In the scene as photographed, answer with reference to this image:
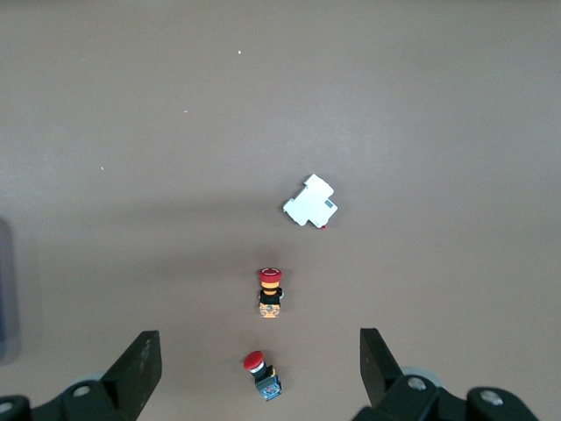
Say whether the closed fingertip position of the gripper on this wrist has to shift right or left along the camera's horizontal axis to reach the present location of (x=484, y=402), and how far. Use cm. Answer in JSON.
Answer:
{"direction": "right", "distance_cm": 6.7}

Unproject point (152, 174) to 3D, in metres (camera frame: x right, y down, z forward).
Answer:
(-0.216, -0.062, 0.559)

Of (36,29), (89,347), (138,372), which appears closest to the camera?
(138,372)

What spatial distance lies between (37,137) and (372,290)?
61.5 centimetres

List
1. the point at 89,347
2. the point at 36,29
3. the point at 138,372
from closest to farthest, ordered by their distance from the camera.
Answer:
the point at 138,372
the point at 36,29
the point at 89,347

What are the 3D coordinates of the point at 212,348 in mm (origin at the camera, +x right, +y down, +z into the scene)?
(-123, 241, 595)

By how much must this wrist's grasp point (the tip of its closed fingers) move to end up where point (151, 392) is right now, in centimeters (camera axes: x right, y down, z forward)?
(-4.3, 1.4, -2.7)

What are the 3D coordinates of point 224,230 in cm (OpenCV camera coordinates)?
(-9.7, 3.1, 57.2)

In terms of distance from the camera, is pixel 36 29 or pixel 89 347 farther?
pixel 89 347

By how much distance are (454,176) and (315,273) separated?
0.29 meters

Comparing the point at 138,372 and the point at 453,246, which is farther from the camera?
the point at 453,246

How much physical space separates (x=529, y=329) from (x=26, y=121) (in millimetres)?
931

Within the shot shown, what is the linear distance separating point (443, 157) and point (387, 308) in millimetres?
276

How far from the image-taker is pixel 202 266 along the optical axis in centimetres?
57.8

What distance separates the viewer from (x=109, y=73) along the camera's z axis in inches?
21.24

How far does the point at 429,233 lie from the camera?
580mm

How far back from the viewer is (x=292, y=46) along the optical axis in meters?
0.54

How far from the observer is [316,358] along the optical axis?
601 mm

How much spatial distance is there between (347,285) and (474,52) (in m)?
0.44

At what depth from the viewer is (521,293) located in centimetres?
59.5

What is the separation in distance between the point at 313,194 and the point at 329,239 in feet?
0.30

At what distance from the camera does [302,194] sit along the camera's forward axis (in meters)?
0.54

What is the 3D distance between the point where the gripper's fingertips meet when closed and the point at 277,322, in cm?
44.9

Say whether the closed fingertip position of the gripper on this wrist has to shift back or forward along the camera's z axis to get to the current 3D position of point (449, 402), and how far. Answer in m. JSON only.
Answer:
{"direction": "back", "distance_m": 0.062}

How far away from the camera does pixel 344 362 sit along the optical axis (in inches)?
23.74

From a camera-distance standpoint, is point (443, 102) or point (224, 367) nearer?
point (443, 102)

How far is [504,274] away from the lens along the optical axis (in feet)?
1.94
